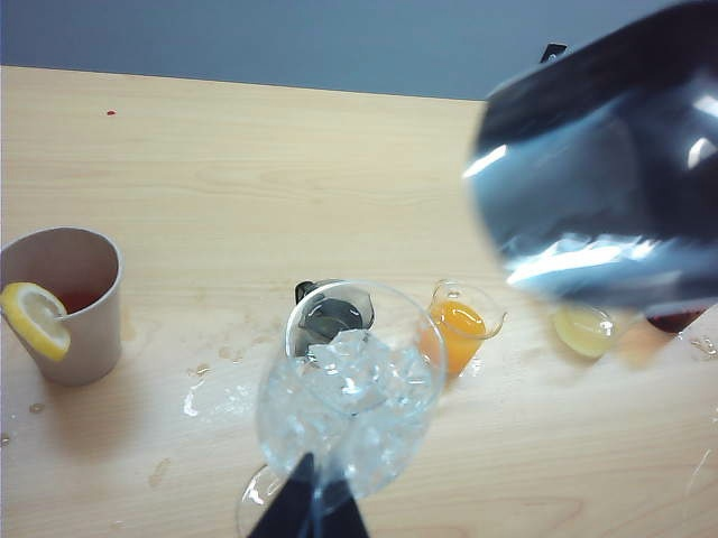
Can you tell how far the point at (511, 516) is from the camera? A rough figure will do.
Approx. 15 inches.

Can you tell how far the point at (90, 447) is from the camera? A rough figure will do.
Approx. 13 inches.

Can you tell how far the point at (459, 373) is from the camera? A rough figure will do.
Approx. 18 inches.

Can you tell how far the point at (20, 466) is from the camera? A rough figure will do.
Approx. 13 inches.

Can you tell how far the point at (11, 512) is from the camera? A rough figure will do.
Approx. 12 inches.

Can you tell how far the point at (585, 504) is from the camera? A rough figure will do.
Approx. 16 inches.

